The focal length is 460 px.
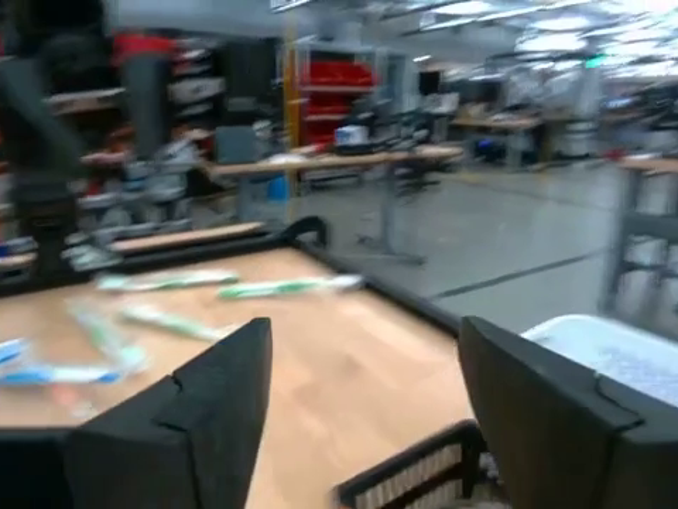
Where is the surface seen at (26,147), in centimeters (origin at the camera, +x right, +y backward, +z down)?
(-16.6, -23.5, -5.7)

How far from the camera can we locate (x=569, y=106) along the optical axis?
5496mm

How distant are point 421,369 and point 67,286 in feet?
1.59

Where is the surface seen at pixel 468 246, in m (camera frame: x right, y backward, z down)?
(0.971, -3.494, -0.059)

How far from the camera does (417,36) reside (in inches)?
224.70

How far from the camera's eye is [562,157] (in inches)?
222.88

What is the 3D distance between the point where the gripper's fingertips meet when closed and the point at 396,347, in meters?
0.39

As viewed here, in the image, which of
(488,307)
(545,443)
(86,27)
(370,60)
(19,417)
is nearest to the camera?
(545,443)

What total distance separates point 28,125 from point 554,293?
9.350 feet

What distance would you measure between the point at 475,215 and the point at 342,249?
1623 mm

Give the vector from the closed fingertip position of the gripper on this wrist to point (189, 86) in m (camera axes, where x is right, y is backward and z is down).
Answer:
(-0.105, -0.192, -0.131)

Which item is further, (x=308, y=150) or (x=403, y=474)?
(x=308, y=150)

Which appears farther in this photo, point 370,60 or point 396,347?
point 370,60

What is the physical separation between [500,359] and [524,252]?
3579mm

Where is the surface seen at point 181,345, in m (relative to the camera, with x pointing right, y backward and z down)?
(-0.165, -0.470, 0.095)

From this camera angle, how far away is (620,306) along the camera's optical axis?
8.246 ft

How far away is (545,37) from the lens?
5.42 meters

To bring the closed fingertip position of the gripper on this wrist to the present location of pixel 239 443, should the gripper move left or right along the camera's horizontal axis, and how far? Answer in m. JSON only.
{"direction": "left", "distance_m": 0.023}

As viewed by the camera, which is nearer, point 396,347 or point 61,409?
point 61,409

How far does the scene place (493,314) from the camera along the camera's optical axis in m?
2.42

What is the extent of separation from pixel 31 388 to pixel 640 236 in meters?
2.68

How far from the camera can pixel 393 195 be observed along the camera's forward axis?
10.474 feet

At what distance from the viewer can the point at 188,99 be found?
0.31 m

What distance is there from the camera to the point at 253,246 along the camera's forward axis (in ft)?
2.48

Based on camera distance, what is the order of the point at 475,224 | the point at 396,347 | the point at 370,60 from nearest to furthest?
the point at 396,347
the point at 475,224
the point at 370,60

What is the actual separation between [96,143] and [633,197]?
8.673 feet

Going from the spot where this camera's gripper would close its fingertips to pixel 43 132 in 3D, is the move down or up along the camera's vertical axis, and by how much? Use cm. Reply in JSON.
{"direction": "up", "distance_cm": 8.1}
